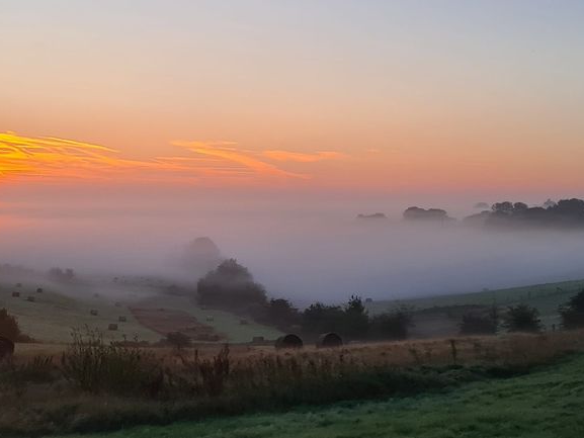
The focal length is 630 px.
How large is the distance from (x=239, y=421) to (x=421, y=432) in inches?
173

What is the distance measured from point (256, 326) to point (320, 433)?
212ft

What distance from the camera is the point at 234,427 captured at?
13.0m

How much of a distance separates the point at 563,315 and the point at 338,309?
23.9 m

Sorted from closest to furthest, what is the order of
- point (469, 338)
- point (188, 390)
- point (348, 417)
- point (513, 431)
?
1. point (513, 431)
2. point (348, 417)
3. point (188, 390)
4. point (469, 338)

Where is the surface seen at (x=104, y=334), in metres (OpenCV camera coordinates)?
(-15.06, 9.29, 49.60)

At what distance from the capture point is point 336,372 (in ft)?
58.0

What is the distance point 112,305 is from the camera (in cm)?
7804

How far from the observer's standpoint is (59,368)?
65.6ft

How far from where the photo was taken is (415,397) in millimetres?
16373

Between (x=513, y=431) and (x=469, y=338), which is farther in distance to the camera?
(x=469, y=338)

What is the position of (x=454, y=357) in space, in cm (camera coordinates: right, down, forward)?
(534, 457, 2096)

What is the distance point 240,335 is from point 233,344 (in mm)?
14828

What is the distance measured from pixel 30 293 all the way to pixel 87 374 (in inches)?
2248

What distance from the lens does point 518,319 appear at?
5775 centimetres

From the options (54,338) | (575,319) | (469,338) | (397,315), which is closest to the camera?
(469,338)

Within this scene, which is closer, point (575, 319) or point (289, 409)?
point (289, 409)

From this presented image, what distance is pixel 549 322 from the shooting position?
6188cm

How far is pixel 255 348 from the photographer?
3591 centimetres

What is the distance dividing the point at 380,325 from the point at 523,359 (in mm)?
43393

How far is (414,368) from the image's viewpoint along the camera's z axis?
19.1 metres

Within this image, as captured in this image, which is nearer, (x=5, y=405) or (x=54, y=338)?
(x=5, y=405)

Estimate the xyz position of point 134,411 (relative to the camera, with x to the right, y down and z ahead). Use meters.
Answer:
(-3.70, 4.51, 14.49)
